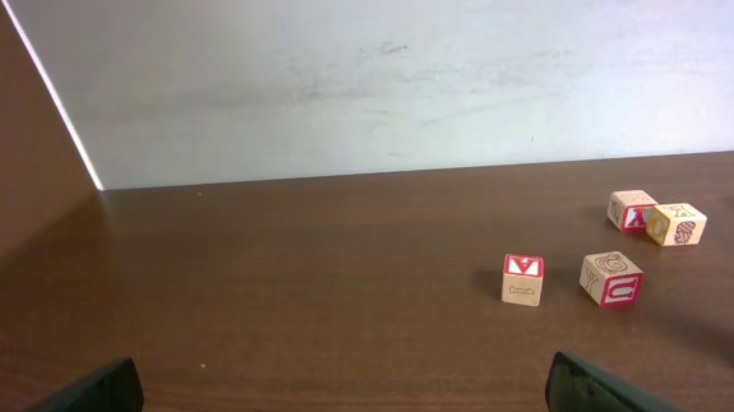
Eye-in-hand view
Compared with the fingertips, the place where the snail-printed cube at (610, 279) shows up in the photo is higher.
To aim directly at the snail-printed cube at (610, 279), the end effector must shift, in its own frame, down.
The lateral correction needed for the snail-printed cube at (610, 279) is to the right.
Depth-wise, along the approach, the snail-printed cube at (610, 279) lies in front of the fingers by 20.0 centimeters.
